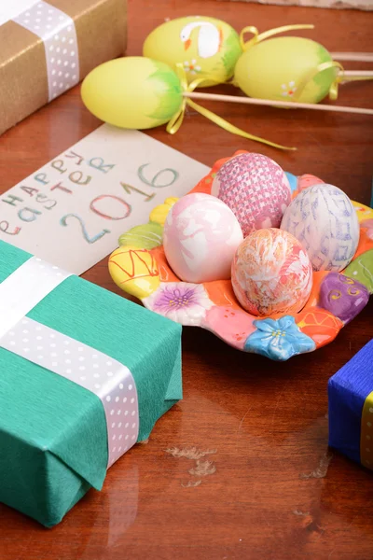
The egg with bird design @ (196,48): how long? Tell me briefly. I'd guess 2.4 inches.
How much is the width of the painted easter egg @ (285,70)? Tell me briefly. Probably around 1.6 inches.
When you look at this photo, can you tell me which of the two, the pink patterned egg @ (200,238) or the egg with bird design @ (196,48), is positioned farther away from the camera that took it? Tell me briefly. The egg with bird design is farther.
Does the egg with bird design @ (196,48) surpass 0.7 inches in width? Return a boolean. true
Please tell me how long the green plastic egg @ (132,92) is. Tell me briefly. Around 2.5 inches long.
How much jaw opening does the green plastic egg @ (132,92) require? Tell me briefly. Something like 1.8 inches.
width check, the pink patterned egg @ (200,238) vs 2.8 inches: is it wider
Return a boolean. false
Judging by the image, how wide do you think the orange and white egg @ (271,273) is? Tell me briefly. roughly 1.8 inches
